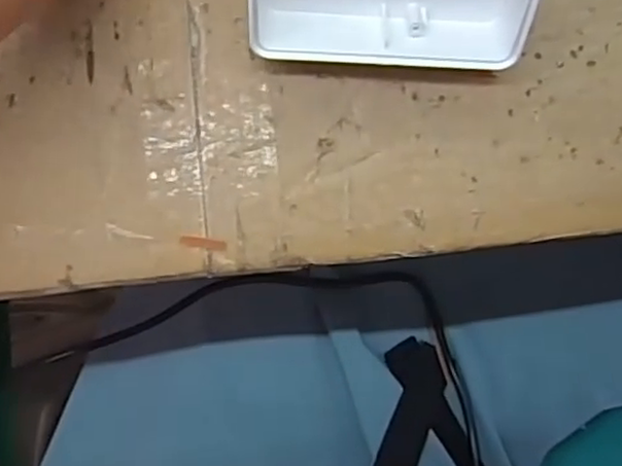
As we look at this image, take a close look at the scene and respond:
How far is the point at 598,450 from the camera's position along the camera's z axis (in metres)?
0.264

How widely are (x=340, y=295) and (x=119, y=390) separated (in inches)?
5.52

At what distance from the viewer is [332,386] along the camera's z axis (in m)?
0.418

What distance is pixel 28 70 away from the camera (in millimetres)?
241

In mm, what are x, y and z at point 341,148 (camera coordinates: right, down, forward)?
(11, -30, 243)

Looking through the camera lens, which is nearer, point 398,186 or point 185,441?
point 398,186

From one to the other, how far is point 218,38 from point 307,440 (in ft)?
0.825

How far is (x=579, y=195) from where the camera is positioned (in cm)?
24.5

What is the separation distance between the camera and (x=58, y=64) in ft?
0.792

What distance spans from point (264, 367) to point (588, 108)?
242mm

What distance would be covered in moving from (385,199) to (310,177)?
1.07 inches

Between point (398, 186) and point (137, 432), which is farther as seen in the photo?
point (137, 432)

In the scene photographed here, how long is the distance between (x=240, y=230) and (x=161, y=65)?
0.064 m

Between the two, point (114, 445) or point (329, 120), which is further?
point (114, 445)

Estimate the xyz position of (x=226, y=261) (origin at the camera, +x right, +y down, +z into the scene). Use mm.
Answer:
(-28, 9, 241)

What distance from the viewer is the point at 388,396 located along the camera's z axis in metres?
0.434

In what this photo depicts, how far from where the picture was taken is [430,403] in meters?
0.443

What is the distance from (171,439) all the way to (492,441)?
0.631 ft

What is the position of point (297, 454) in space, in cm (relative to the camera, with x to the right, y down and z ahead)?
(-0.7, 12.5, 40.7)

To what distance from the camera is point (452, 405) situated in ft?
1.466

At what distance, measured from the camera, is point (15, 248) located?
24.0 cm
